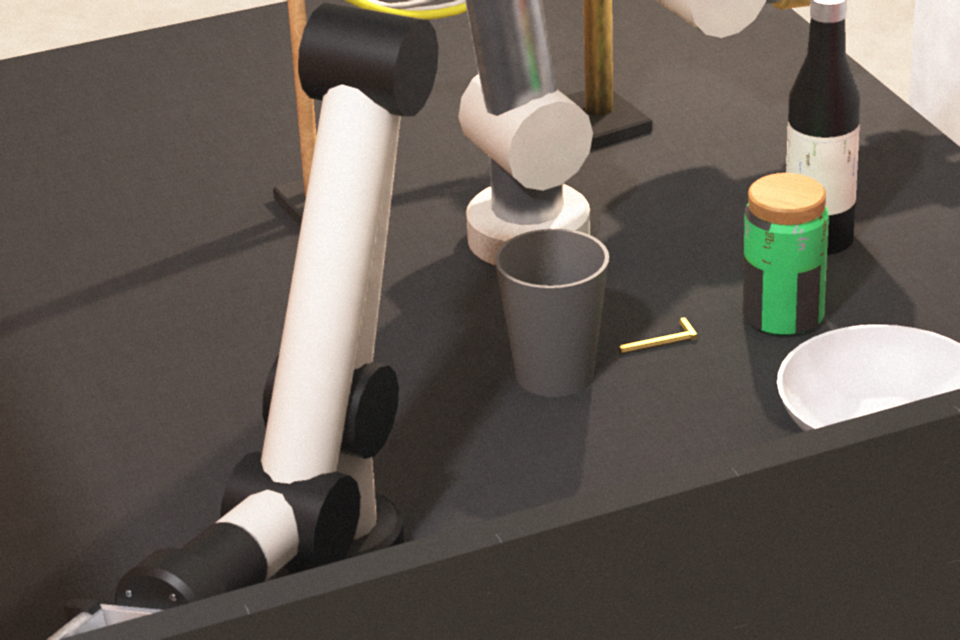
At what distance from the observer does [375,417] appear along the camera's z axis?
170.6cm

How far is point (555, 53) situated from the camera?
2.466 metres

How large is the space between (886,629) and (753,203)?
0.677 m

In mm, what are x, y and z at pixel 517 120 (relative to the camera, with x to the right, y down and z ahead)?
(31, -165, 2044)

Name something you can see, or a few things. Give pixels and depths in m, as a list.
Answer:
- jar [785, 254]: 1.970 m
- bottle [827, 120]: 2.052 m

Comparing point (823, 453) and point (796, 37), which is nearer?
point (823, 453)

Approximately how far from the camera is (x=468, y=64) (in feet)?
8.048

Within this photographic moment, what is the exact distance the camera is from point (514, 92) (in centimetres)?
204.4

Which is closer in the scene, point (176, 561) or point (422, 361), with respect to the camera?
point (176, 561)

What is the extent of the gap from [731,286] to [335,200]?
1.780ft

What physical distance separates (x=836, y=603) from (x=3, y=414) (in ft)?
2.848

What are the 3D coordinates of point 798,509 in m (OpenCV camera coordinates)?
(0.164, 0.098, 1.272)

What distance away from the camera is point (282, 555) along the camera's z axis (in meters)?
1.627

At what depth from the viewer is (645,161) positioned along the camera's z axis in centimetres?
227.4

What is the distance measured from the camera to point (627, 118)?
2.314 m

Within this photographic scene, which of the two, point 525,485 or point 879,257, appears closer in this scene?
point 525,485

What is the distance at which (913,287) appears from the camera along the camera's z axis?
2.074m

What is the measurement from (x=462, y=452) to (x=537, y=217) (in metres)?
0.292
